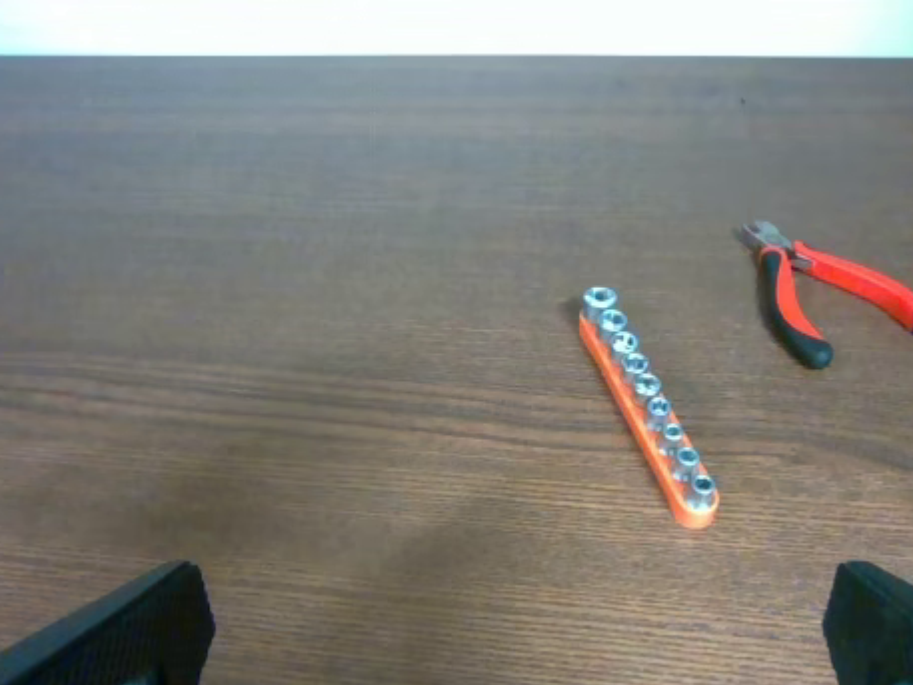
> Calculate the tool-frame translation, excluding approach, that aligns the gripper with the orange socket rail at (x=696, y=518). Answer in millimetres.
To line the gripper up with the orange socket rail at (x=696, y=518) in its own frame, it should move 69 millimetres to the right and 84 millimetres down.
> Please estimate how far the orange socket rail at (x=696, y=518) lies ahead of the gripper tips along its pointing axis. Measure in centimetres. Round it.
Ignoring sideways offset, the orange socket rail at (x=696, y=518) is ahead of the fingertips along the approach axis by 12 centimetres.
